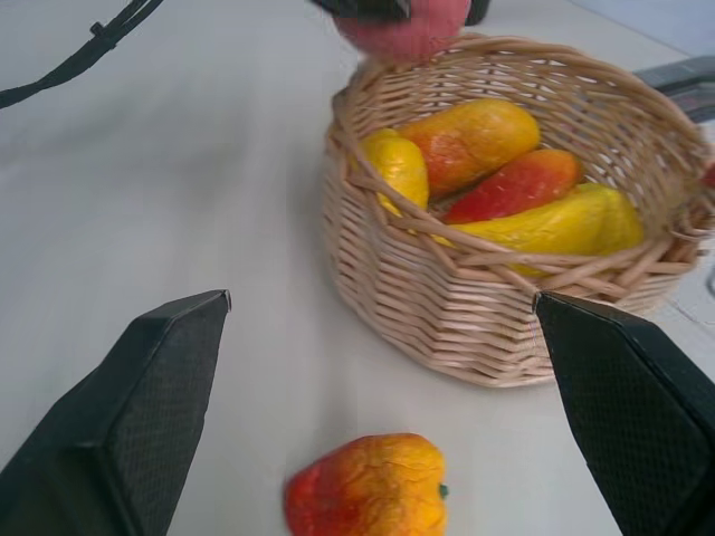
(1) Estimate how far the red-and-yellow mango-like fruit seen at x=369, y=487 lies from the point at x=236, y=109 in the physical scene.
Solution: 35.2 centimetres
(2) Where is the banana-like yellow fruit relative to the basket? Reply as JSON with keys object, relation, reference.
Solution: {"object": "yellow fruit", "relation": "in", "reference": "basket"}
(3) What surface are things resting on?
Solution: They are resting on a smooth, whitish surface.
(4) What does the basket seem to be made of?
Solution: The basket seems to be made of woven wicker.
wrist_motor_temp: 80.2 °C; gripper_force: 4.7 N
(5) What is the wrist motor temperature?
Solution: The wrist motor temperature is 80.2 °C.
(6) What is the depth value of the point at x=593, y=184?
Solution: 25.5 centimetres
